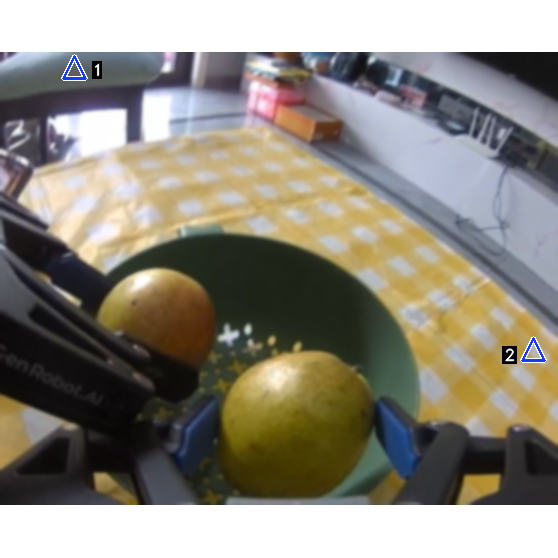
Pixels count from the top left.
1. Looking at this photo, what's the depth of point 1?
66.4 cm
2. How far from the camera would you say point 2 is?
36.0 cm
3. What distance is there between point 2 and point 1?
97.4 cm
